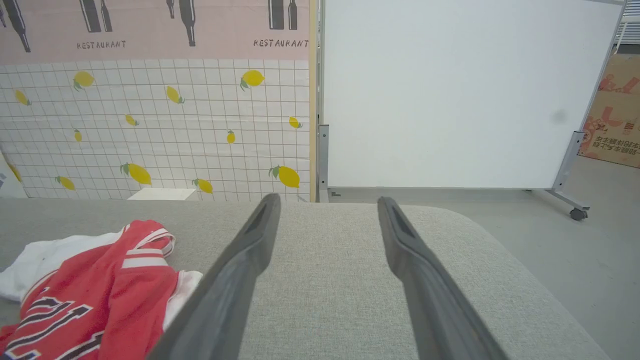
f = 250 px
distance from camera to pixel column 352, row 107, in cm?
102.8 centimeters.
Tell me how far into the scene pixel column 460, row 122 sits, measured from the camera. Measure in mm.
1049 millimeters.
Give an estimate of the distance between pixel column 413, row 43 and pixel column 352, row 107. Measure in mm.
325 millimeters.
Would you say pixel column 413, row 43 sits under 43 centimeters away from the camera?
No.
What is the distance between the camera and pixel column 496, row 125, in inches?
41.5 inches.
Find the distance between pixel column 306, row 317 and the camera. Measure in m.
0.240 meters.
